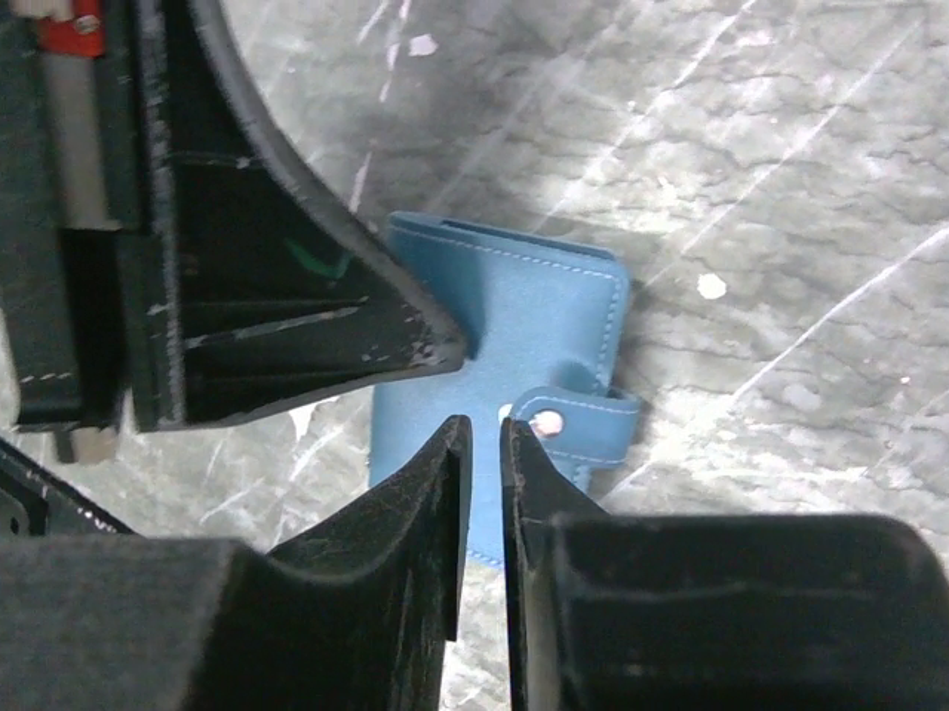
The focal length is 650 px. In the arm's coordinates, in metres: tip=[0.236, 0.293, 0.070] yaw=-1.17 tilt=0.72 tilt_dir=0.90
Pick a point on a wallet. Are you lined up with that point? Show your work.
Wallet: pixel (533, 289)
Going straight down, the gripper lands at: (545, 385)
Gap right in the picture ≈ -0.005 m
Gap up in the picture ≈ 0.026 m
Picture right, in the arm's axes = (cos(yaw), sin(yaw)) = (cos(-1.17), sin(-1.17)) = (0.390, -0.921)
Picture up, in the arm's axes = (-sin(yaw), cos(yaw)) = (0.921, 0.390)
Move = gap right × picture right + gap up × picture up = -0.005 × (0.390, -0.921) + 0.026 × (0.921, 0.390) = (0.022, 0.015) m
Goal = tip + move = (0.236, 0.293) + (0.022, 0.015) = (0.258, 0.308) m
Length of the move = √(0.022² + 0.015²) = 0.027 m
Lined up (within 0.02 m)? 0.027 ≥ 0.02, so no
